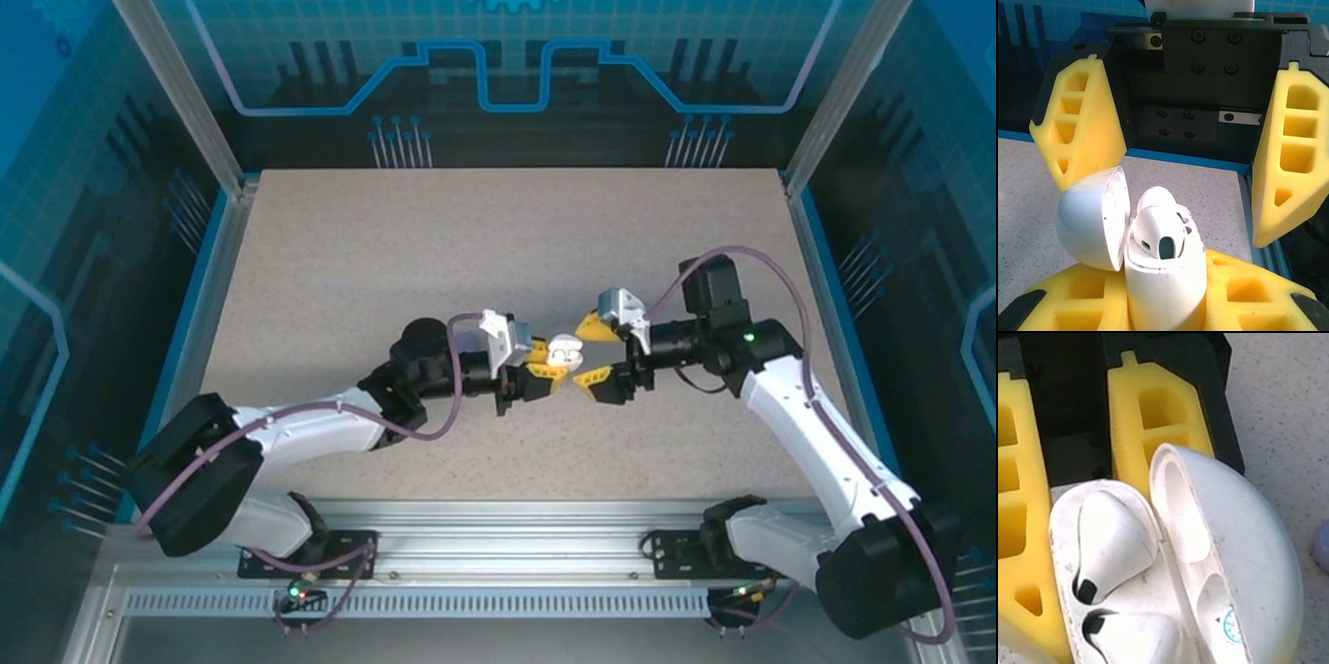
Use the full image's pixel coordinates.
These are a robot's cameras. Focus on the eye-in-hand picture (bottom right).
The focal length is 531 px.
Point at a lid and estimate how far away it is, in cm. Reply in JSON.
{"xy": [1246, 588], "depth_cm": 8.0}
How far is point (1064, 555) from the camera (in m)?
0.096
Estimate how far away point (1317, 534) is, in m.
0.373
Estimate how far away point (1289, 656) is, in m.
0.083
